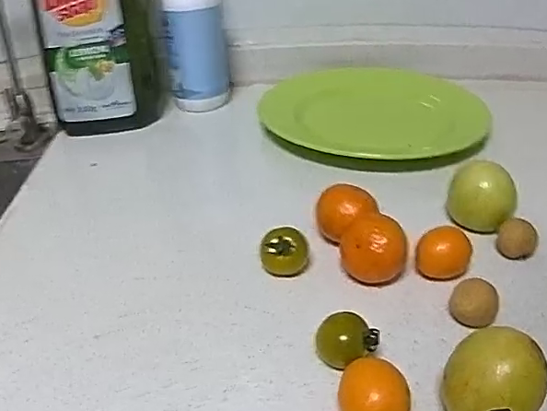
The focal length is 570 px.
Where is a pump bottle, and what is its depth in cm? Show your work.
Pixel: (195, 41)
Opposite edges: (162, 25), (223, 17)
Size in pixels = sqrt((223 - 162)**2 + (25 - 17)**2) = 62 px
Actual size ~ 6.0 cm
Depth = focal length * actual size / size in pixels = 570 * 6.0 / 62 = 55.2 cm
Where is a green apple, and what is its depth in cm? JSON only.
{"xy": [481, 195], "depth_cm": 34.9}
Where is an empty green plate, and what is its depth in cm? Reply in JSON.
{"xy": [375, 112], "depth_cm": 53.7}
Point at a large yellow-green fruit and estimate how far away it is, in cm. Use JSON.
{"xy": [494, 375], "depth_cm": 21.8}
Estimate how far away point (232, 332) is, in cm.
31.3
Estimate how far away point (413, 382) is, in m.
0.270
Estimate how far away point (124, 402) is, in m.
0.278
